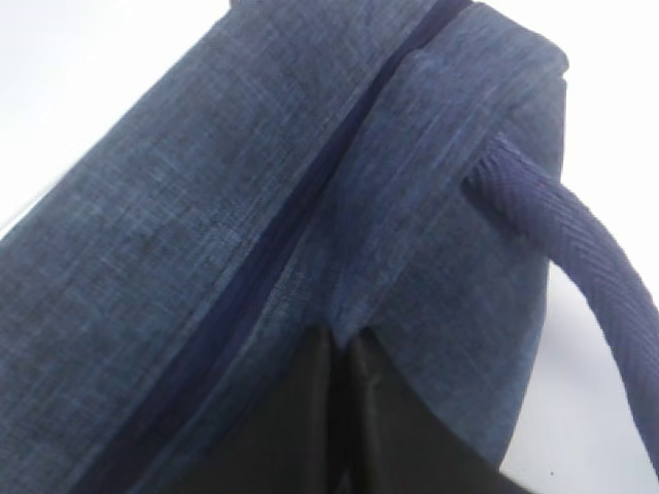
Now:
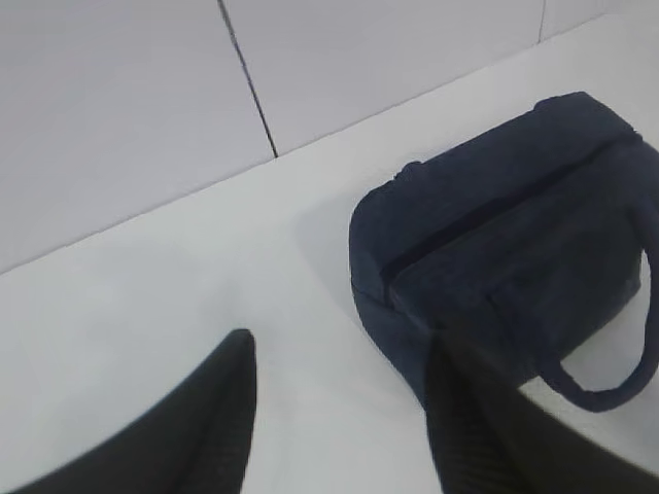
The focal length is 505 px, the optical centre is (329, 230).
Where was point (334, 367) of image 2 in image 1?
out of view
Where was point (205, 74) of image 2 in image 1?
out of view
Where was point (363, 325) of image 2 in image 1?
out of view
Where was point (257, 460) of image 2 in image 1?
out of view
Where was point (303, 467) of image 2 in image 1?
out of view
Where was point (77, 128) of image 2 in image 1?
out of view
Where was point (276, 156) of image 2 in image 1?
out of view
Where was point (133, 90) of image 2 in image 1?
out of view
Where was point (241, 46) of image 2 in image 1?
out of view
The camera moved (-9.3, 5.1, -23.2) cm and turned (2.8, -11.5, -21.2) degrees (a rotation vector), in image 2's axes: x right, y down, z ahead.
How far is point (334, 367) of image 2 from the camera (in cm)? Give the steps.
In image 1: out of view, so can't triangulate
Estimated depth ≈ 45.8 cm
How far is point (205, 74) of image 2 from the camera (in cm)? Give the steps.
In image 1: out of view, so can't triangulate
Estimated depth ≈ 52.1 cm
